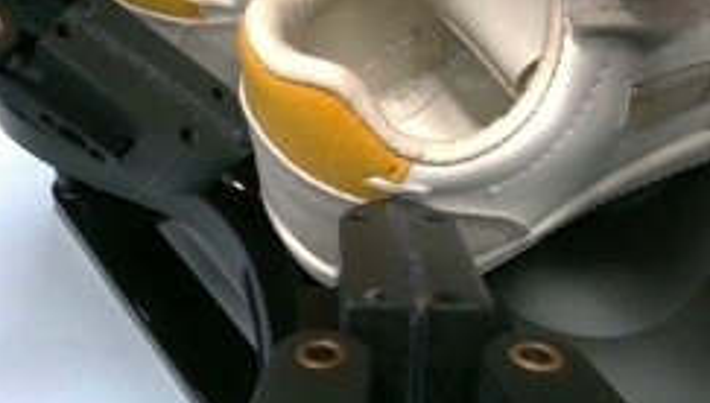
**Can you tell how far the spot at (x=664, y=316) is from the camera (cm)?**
14.7 cm, roughly.

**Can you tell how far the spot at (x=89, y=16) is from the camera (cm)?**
11.3 cm, roughly.

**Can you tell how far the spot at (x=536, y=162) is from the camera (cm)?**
11.9 cm, roughly.

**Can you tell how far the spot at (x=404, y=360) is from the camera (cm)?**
7.7 cm, roughly.

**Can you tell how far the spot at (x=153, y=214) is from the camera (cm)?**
28.2 cm, roughly.

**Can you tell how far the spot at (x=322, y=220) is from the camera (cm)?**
13.2 cm, roughly.

